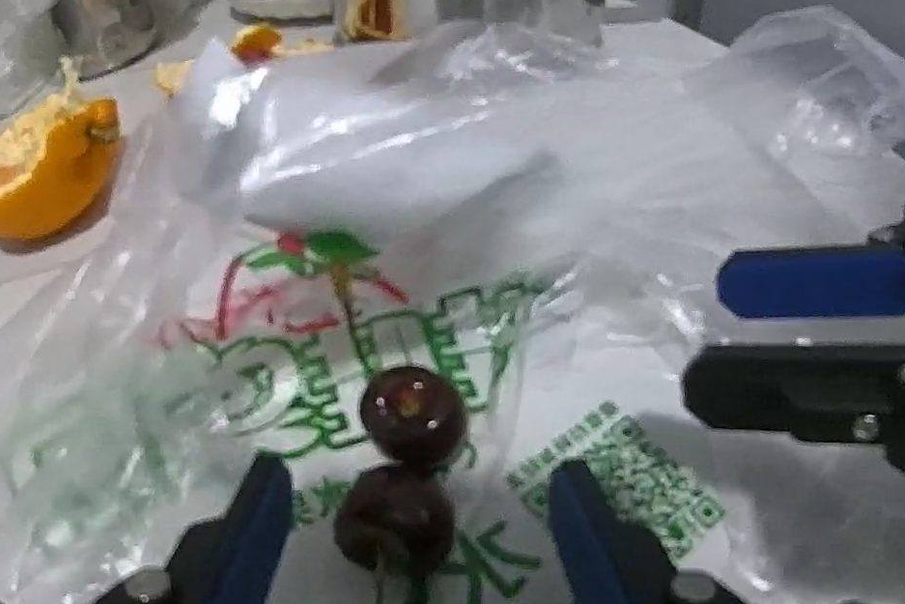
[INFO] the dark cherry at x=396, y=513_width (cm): 3
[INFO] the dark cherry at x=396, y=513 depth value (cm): 13
